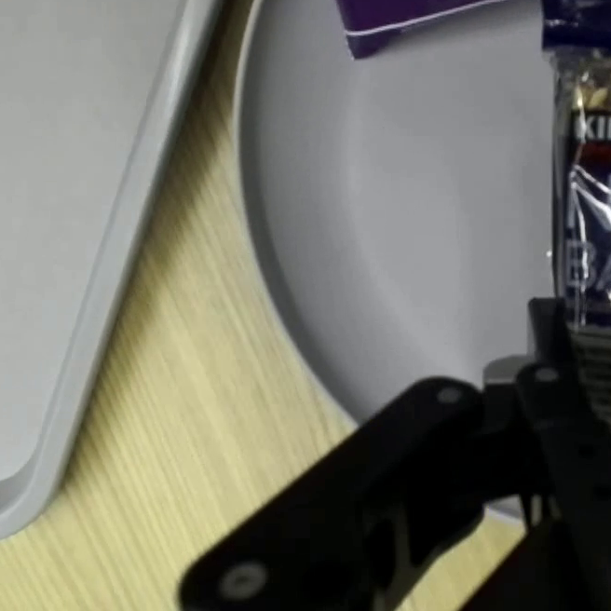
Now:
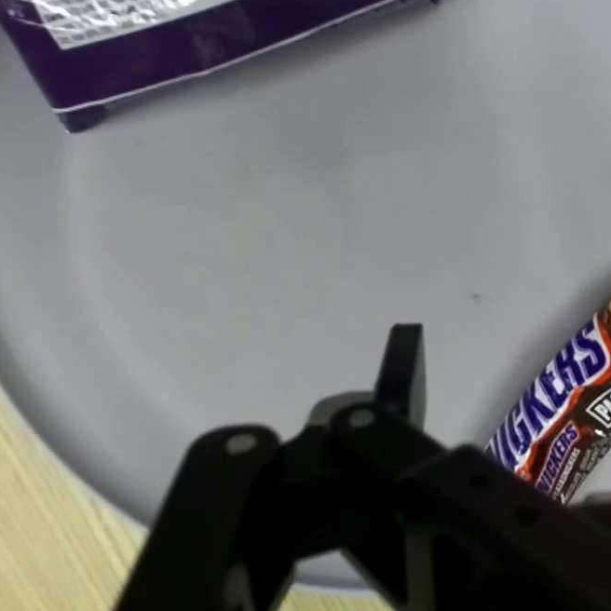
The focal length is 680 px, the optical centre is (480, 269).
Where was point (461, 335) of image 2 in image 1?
out of view
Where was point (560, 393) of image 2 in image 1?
out of view
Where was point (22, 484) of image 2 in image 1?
[263, 394]
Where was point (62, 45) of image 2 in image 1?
out of view
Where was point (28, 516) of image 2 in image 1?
[264, 425]
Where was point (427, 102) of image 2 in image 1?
out of view
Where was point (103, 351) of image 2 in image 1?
[356, 272]
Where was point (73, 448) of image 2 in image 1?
[322, 361]
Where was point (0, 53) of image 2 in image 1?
out of view
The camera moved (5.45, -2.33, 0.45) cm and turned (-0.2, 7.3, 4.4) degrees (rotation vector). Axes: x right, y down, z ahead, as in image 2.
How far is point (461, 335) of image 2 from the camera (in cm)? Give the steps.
Same point in image 1: out of view, so can't triangulate
Estimated depth ≈ 23.8 cm
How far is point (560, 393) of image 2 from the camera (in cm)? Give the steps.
Same point in image 1: out of view, so can't triangulate
Estimated depth ≈ 22.2 cm
